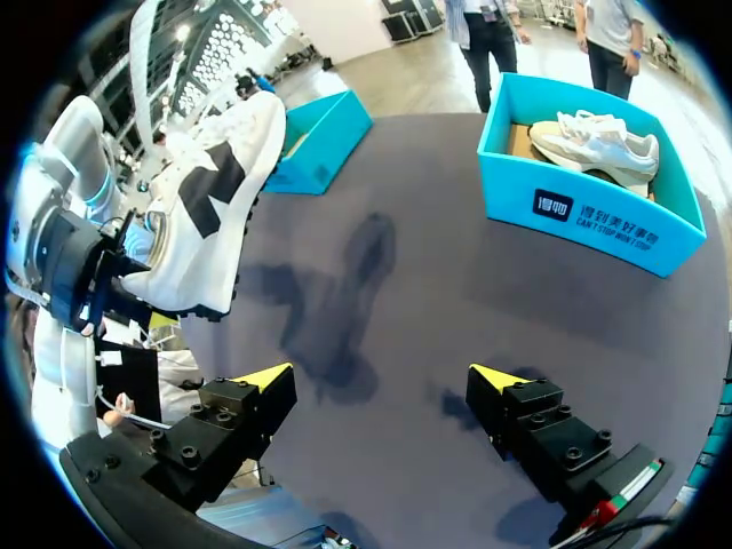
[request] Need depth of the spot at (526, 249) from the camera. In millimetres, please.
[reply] 324 millimetres
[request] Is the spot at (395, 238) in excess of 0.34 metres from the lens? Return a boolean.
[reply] true
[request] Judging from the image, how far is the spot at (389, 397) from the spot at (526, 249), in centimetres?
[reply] 30.9 centimetres
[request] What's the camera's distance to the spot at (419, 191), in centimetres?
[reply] 45.1 centimetres
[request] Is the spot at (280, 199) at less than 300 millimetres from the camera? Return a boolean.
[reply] false
